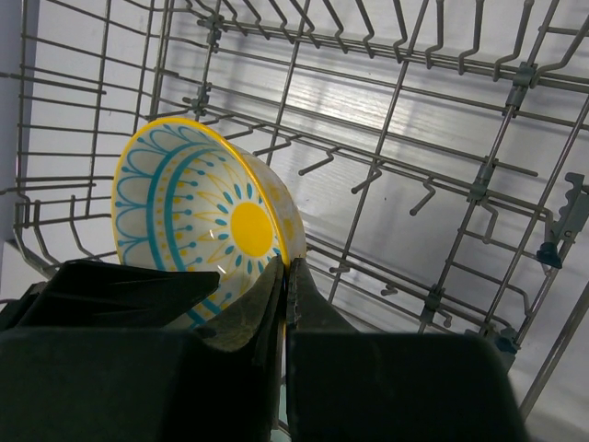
Prompt: Based on this photo, what's the distance between point 398,52 and point 409,59 (cm)? Tell me briefly.
Response: Straight-line distance, point 398,52 to point 409,59: 1.1 cm.

Prompt: Tell me how far into the scene point 198,261 sits, measured from the camera. Give it in cm. Tell me briefly.
Response: Along the camera's viewing axis, point 198,261 is 21.8 cm out.

Prompt: Depth to point 529,111, please. Give it in cm. Tell me briefly.
Response: The distance from the camera to point 529,111 is 27.5 cm.

Prompt: depth from camera for point 398,52
Give it in cm. Tell me briefly.
Response: Looking through the camera, point 398,52 is about 29.9 cm away.

Prompt: How far away does point 145,382 sit from the point where this was shot (cm)? Answer in a sentence.
Response: The distance between the camera and point 145,382 comes out to 3.1 cm.

Prompt: what depth is point 497,248 at
Give it in cm. Answer in a sentence.
Response: From the viewpoint of this photo, point 497,248 is 30.6 cm away.

